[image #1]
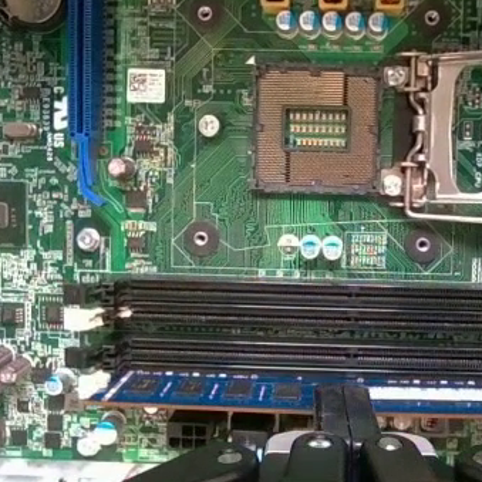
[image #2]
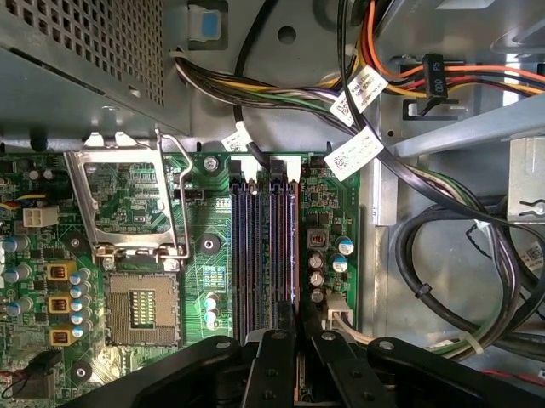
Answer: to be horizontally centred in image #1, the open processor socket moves left.
